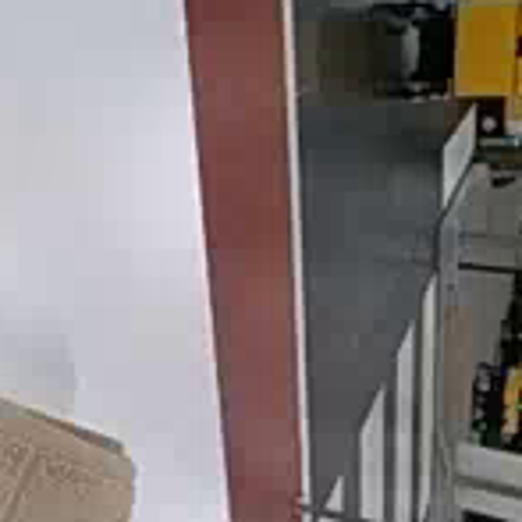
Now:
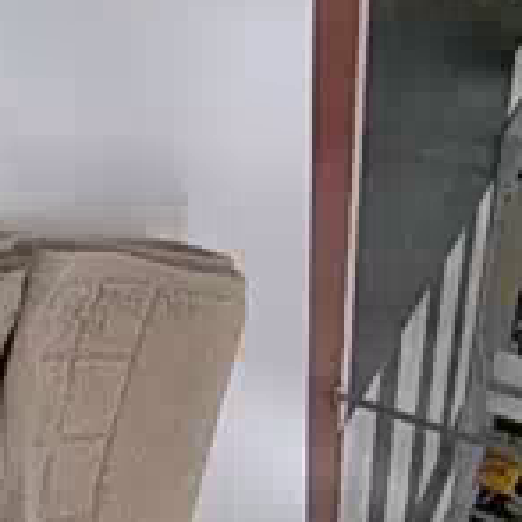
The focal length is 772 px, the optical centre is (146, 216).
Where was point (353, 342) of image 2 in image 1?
[311, 447]
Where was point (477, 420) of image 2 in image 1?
[446, 519]
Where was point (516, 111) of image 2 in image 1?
[450, 204]
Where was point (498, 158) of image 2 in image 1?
[438, 249]
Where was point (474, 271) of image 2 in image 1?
[426, 366]
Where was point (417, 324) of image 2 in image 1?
[375, 424]
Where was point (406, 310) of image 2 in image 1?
[362, 410]
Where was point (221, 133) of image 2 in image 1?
[101, 301]
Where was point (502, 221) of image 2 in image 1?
[448, 312]
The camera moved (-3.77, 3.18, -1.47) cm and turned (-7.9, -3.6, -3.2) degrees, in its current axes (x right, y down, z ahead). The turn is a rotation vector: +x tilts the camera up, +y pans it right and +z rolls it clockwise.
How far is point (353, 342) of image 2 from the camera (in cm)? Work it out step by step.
Same point in image 1: (311, 447)
Lens distortion: small
Corrected for the turn = (311, 447) rotated by (7.9, 3.6, 3.2) degrees = (346, 347)
Disparity in x = 346 - 353 = -7 px, too small to triangulate
Estimated depth: about 364.7 cm
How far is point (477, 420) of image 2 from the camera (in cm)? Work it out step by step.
Same point in image 1: (446, 519)
Lens distortion: small
Corrected for the turn = (446, 519) rotated by (7.9, 3.6, 3.2) degrees = (474, 425)
Disparity in y = 425 - 420 = 5 px, too small to triangulate
Estimated depth: about 704.3 cm
